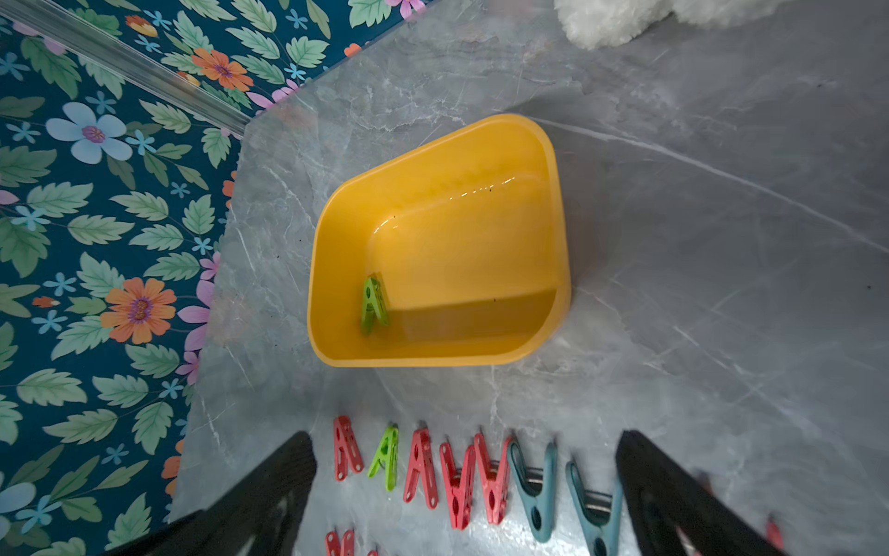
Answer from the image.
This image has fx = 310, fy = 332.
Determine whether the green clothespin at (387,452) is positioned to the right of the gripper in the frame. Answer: no
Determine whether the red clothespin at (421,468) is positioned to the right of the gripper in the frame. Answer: no
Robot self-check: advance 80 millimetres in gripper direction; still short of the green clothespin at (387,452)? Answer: yes
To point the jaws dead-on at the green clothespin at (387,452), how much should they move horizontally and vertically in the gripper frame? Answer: left 67 millimetres, down 185 millimetres
